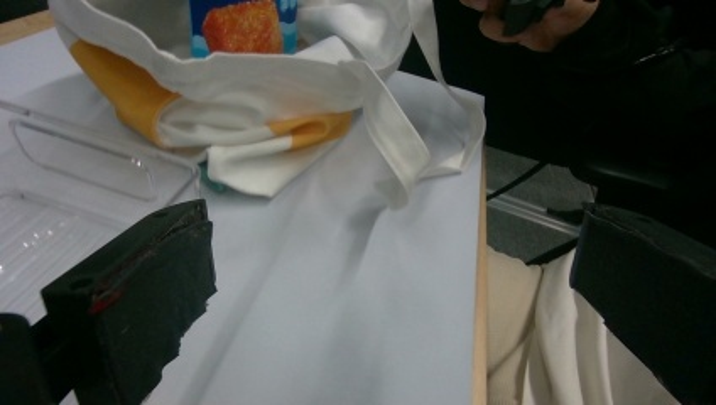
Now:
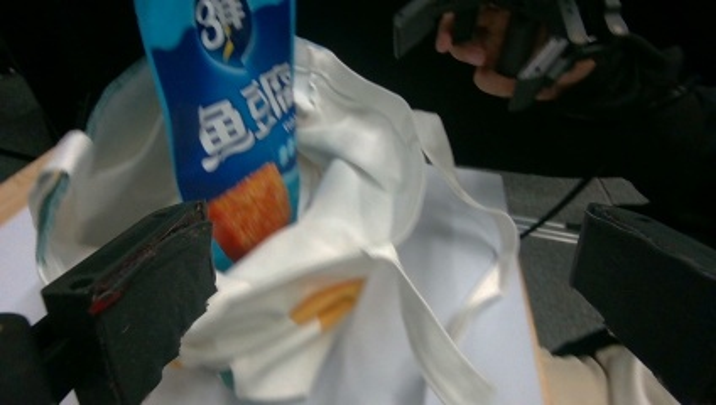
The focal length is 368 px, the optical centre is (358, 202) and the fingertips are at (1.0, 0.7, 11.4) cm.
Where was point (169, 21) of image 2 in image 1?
out of view
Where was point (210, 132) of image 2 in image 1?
out of view
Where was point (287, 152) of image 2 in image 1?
[289, 3]
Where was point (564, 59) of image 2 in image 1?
out of view
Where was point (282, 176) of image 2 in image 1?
[280, 23]
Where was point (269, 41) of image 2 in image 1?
out of view
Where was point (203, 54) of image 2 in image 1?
out of view
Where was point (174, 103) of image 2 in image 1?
out of view
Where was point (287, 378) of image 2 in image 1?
[256, 180]
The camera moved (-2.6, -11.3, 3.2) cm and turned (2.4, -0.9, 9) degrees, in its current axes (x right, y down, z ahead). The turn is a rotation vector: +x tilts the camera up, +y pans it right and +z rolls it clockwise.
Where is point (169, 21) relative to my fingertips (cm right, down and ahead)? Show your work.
Match in image 1: out of view, so can't triangulate
Estimated depth ≈ 18.4 cm
Right of the camera ≈ -9.5 cm
Down from the camera ≈ -9.2 cm
From the fingertips = (right, down, depth) − fingertips = (-9.5, -9.2, 18.4) − (1.0, 0.7, 11.4) = (-10.5, -9.9, 7.0) cm
Between the fingers? no
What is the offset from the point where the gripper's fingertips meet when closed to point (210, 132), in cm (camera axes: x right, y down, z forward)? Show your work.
Match in image 1: out of view, so can't triangulate
Estimated depth ≈ 23.2 cm
Right of the camera = (x − centre x) × depth ÷ focal length = (210 − 358) × 23.2 ÷ 368 = -9.3 cm
Down from the camera = (y − centre y) × depth ÷ focal length = (132 − 202) × 23.2 ÷ 368 = -4.4 cm
From the fingertips = (right, down, depth) − fingertips = (-9.3, -4.4, 23.2) − (1.0, 0.7, 11.4) = (-10.3, -5.1, 11.8) cm
Between the fingers? no
